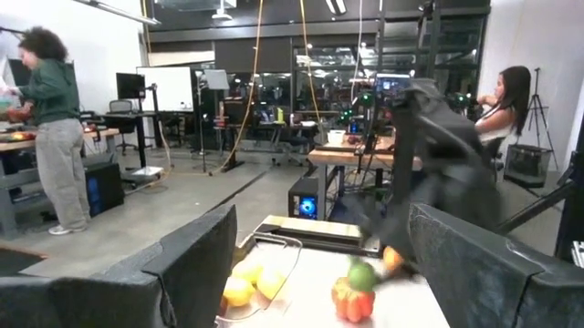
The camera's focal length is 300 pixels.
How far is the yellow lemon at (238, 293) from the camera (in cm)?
56.8
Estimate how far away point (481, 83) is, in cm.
496.9
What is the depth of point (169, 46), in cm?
526.9
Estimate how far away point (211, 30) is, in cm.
509.5
